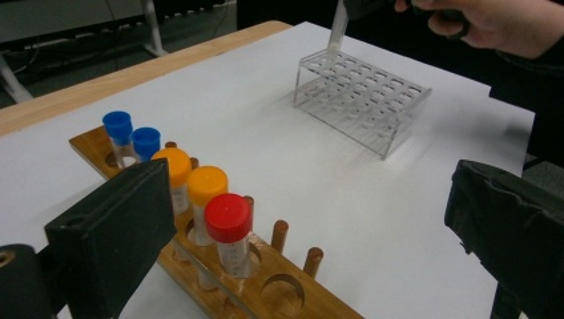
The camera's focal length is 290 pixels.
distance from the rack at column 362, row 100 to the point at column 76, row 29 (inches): 85.1
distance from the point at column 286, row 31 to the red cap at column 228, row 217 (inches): 24.0
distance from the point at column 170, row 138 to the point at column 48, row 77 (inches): 65.4
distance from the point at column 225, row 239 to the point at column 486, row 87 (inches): 23.3
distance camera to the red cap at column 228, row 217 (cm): 12.9
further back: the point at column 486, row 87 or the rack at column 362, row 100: point at column 486, row 87
